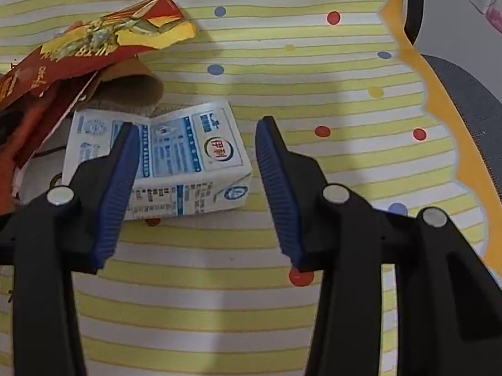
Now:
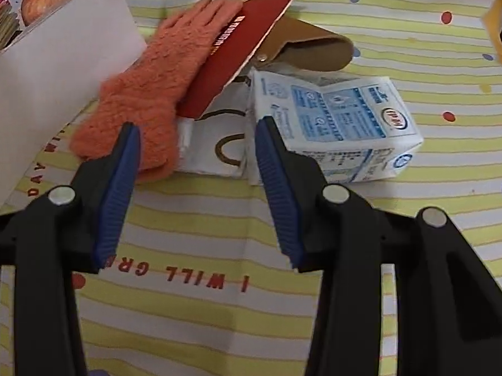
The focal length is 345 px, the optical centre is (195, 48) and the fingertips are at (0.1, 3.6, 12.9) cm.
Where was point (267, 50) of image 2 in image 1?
[89, 89]
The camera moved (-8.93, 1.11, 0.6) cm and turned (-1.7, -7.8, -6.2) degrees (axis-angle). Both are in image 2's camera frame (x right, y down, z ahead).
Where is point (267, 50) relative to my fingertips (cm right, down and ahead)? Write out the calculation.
Same point in image 1: (89, 89)
Lens distortion: small
Without the rotation = (89, 89) rotated by (1.7, 7.8, 6.2) degrees = (136, 69)
Disparity in x = 136 − 267 = -131 px
Pixels from centre = 136 − 195 = -59 px
Depth = (focal length × move right − pixels from centre × move ahead) ÷ disparity = (345 × (-8.93) − (-59) × 0.6) ÷ (-131) = (-3080.85 − (-35.4)) ÷ (-131) = -3045.45 ÷ (-131) = 23.2 cm
Right of the camera ≈ 5.0 cm
Down from the camera ≈ 0.1 cm
From the fingertips = (right, down, depth) − fingertips = (5.0, 0.1, 23.2) − (0.1, 3.6, 12.9) = (4.9, -3.5, 10.3) cm
Is that point where the fingertips would close? no
